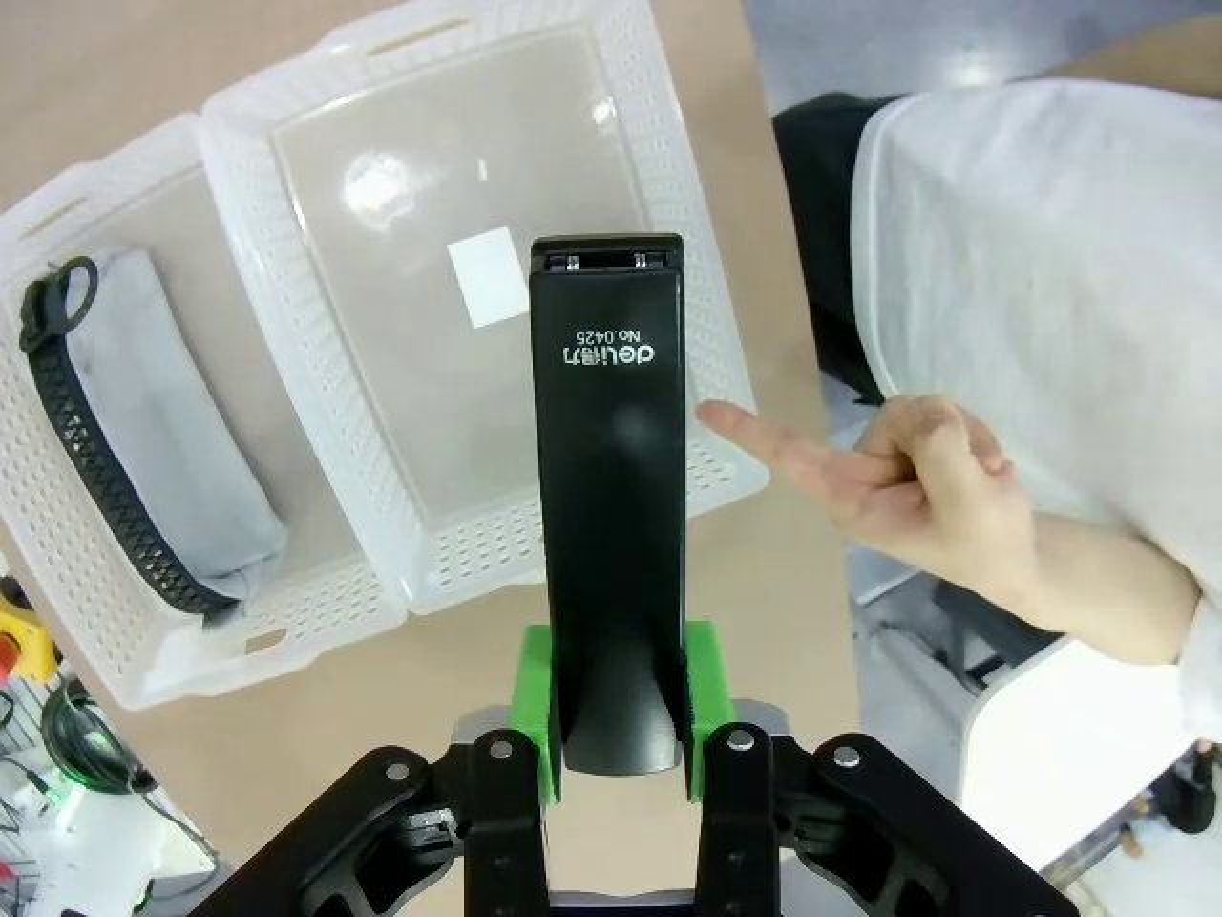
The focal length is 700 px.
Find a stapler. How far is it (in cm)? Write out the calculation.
Pixel: (611, 480)
Edge pixels: (543, 515), (685, 511)
Size in the image = sqrt((685 - 543)^2 + (515 - 511)^2) = 142 px
Actual size: about 2.5 cm
Depth = focal length * actual size / size in the image = 700 * 2.5 / 142 = 12.3 cm
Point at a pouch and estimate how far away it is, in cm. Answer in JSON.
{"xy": [168, 430], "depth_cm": 34.1}
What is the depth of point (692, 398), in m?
0.431
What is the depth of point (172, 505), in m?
0.345
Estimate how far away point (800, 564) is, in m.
0.498
